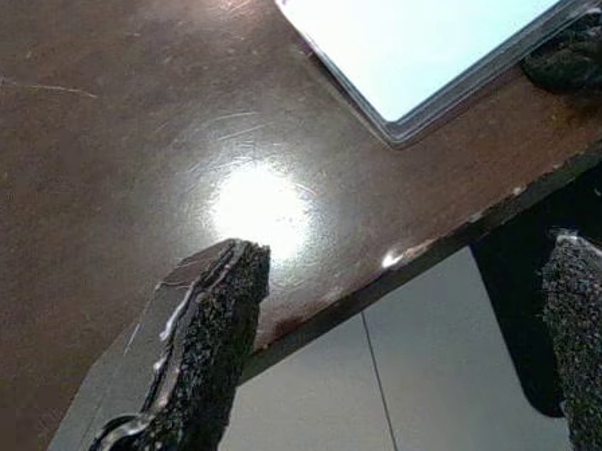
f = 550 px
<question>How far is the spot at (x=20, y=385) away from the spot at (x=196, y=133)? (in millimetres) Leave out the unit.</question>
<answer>84</answer>
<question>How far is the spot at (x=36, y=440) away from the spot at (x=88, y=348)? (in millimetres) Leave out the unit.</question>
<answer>23</answer>
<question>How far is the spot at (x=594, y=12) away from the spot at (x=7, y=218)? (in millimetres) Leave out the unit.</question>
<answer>187</answer>
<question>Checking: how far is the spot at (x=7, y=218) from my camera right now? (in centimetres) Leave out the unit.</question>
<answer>17.2</answer>
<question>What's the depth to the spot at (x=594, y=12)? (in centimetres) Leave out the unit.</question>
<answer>15.2</answer>
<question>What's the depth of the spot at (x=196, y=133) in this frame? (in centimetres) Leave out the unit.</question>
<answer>17.3</answer>
